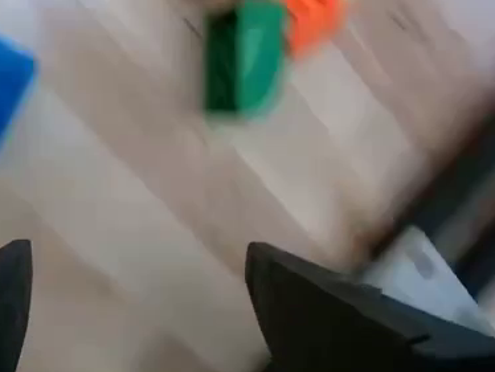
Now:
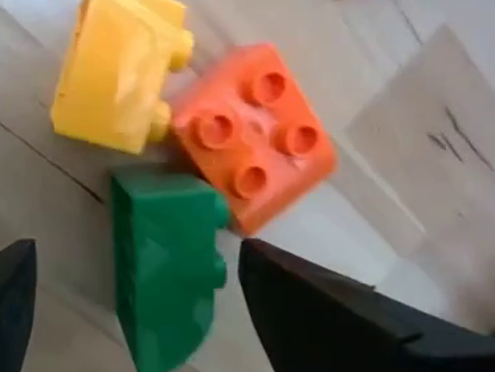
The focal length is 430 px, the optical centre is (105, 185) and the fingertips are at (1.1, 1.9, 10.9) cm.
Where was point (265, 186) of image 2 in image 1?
[308, 14]
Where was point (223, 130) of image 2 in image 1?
out of view
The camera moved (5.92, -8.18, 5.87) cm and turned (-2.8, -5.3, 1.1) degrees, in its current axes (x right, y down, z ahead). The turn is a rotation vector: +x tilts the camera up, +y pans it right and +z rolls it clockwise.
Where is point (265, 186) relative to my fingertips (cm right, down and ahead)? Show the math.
Match in image 1: (308, 14)
Lens distortion: small
Without the rotation = (308, 14) rotated by (2.8, 5.3, -1.1) degrees = (360, -25)
Parallax in y = -25 - 186 = -211 px
Pixels from centre = -25 - 185 = -210 px
Depth = (focal length * move down - pixels from centre * move ahead) / parallax = (430 * (-8.18) - (-210) * 5.87) / (-211) = (-3517.4 - (-1232.7)) / (-211) = -2284.7 / (-211) = 10.8 cm
Right of the camera = (x - centre x) * depth / focal length = (265 - 105) * 10.8 / 430 = 4.0 cm
Down from the camera = (y - centre y) * depth / focal length = (186 - 185) * 10.8 / 430 = 0.0 cm
Offset = (right, down, depth) - fingertips = (4.0, 0.0, 10.8) - (1.1, 1.9, 10.9) = (2.9, -1.9, -0.1) cm
Is that point where the fingertips would close? maybe
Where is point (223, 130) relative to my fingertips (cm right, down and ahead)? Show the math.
Match in image 1: out of view, so can't triangulate
Estimated depth ≈ 10.4 cm
Right of the camera = (x - centre x) * depth / focal length = (223 - 105) * 10.4 / 430 = 2.9 cm
Down from the camera = (y - centre y) * depth / focal length = (130 - 185) * 10.4 / 430 = -1.3 cm
Offset = (right, down, depth) - fingertips = (2.9, -1.3, 10.4) - (1.1, 1.9, 10.9) = (1.8, -3.2, -0.5) cm
Is that point where the fingertips would close? no
